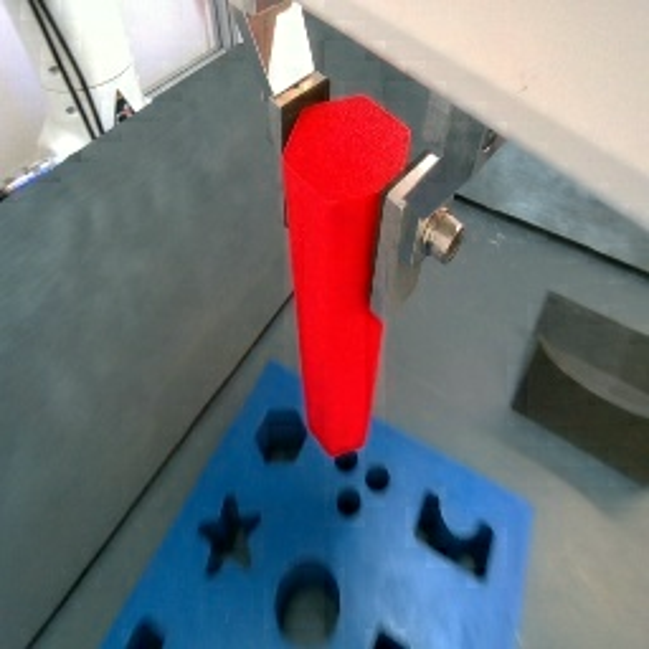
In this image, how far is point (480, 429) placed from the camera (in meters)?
0.38

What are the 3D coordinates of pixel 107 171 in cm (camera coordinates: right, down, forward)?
(-18.9, -10.6, 35.6)

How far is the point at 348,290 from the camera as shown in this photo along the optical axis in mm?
141

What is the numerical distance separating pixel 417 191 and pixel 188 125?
369mm

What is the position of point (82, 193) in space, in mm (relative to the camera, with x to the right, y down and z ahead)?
(-203, -87, 341)

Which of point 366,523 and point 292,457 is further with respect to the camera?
point 292,457

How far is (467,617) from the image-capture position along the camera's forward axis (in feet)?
0.82

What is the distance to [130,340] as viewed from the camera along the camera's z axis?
13.96 inches

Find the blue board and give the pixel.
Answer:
[242, 589]

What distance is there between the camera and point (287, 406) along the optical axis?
336mm

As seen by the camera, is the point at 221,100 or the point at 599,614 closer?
the point at 599,614

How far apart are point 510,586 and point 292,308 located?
0.30 metres

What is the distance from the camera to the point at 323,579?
285 millimetres

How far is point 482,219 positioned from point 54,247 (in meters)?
0.50

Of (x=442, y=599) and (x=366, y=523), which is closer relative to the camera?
(x=442, y=599)

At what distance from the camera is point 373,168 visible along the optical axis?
0.12 meters

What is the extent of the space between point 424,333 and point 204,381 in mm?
238

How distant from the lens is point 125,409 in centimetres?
34.6
